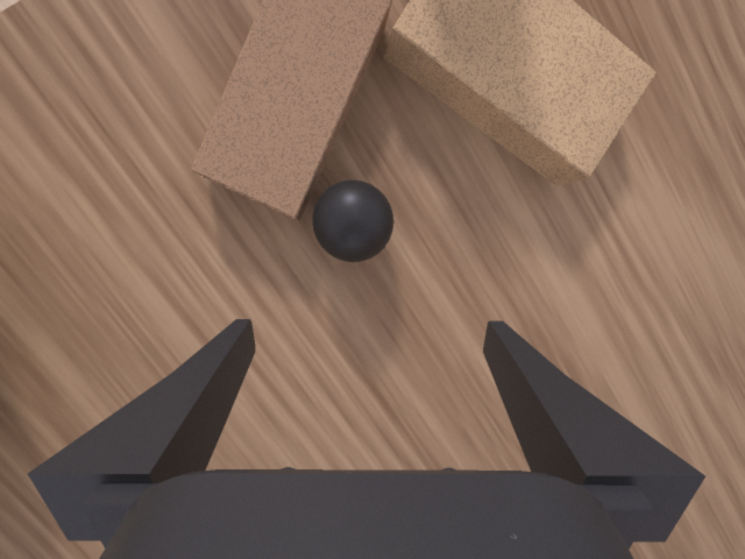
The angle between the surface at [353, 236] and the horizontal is 24 deg.
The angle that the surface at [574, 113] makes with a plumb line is 90 deg.
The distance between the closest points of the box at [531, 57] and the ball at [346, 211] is 68 millimetres.
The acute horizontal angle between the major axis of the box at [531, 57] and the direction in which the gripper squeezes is 32 deg.
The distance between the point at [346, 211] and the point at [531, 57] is 126 millimetres.
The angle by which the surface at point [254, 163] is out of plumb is 90 deg.
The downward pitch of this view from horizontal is 81 deg.
